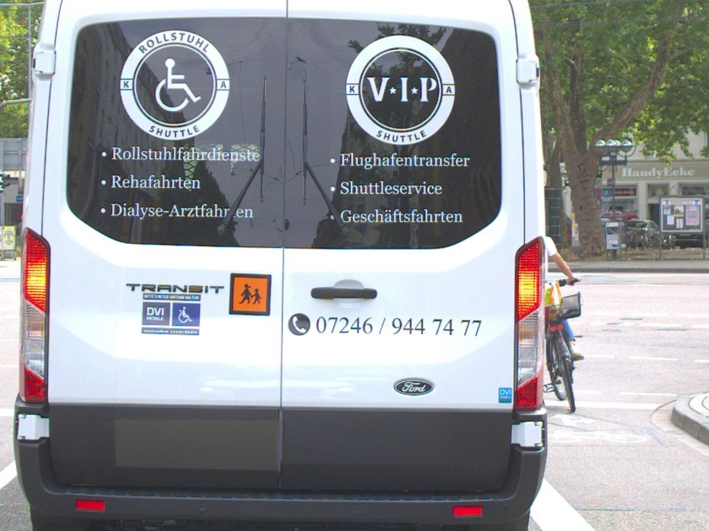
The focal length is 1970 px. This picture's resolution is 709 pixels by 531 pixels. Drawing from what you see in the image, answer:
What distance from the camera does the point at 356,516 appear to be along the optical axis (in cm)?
700

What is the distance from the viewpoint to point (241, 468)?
7.05 m

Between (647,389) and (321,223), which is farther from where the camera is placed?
(647,389)

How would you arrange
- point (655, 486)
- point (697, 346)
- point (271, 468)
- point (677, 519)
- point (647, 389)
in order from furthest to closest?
point (697, 346) → point (647, 389) → point (655, 486) → point (677, 519) → point (271, 468)

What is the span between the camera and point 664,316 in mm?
28407

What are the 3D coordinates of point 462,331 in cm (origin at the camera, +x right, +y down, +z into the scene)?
(39, 24, 710)

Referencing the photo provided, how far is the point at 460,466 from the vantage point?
7116 mm

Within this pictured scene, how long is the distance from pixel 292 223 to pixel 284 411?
26.5 inches

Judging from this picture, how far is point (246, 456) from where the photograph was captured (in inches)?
282

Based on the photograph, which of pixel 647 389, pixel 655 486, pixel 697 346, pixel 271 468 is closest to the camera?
pixel 271 468

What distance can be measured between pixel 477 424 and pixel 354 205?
0.90 metres

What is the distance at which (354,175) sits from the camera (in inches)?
276

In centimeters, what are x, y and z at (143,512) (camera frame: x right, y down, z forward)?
(-75, 87, 702)

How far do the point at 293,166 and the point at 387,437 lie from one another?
1.02 m

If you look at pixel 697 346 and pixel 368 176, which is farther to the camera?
pixel 697 346

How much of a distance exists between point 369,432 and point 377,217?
30.4 inches

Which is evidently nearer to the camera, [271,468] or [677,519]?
[271,468]

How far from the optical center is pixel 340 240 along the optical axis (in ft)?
23.3

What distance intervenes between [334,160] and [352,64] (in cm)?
39

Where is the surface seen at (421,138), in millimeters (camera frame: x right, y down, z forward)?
(241, -453, 7098)

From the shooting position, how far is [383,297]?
709cm

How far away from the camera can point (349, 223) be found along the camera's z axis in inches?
279

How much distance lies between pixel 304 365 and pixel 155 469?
65cm
